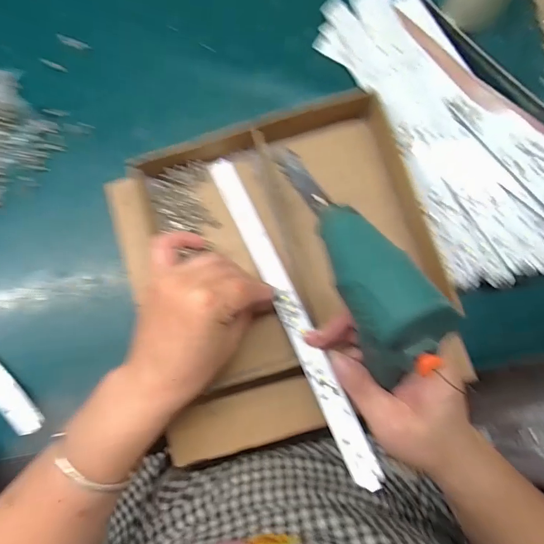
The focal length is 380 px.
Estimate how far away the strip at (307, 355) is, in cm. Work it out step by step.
Edges: (219, 160), (374, 491)
Actual size ≈ 28.9 cm
Apparent size = √((374 - 219)² + (491 - 160)²) = 365 px
Distance = focal length × actual size / apparent size = 380 × 28.9 / 365 = 30.1 cm
